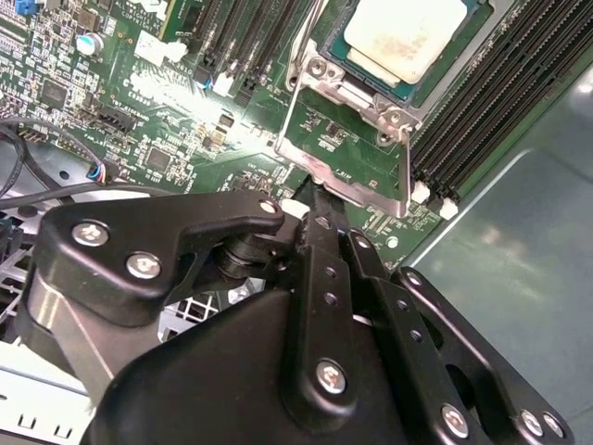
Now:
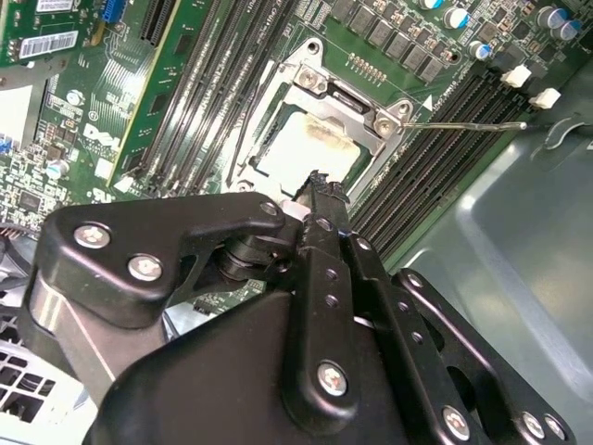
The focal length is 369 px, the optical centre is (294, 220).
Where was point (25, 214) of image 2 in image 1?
[48, 112]
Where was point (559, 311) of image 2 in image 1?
out of view
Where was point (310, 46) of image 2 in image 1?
out of view
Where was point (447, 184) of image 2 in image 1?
[563, 63]
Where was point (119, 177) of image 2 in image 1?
[172, 34]
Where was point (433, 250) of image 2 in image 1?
[538, 150]
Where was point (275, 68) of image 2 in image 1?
out of view
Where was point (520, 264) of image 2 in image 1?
out of view
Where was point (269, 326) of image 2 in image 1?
on the gripper
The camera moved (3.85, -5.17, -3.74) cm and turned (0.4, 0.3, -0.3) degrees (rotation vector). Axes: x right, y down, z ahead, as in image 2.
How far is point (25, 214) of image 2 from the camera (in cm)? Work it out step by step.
Match in image 1: (48, 112)
Lens distortion: small
With the camera's turn undone = (48, 112) rotated by (-0.4, -0.3, 0.3) degrees = (46, 113)
Parallax in y = 113 - 214 = -101 px
Pixels from centre = 113 - 220 = -107 px
Depth = (focal length × move down - pixels from centre × move ahead) / parallax = (369 × (-5.17) - (-107) × (-3.74)) / (-101) = (-1907.73 - 400.18) / (-101) = -2307.91 / (-101) = 22.9 cm
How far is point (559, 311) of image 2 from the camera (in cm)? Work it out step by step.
Match in image 1: out of view, so can't triangulate
Depth by eye ≈ 14.2 cm
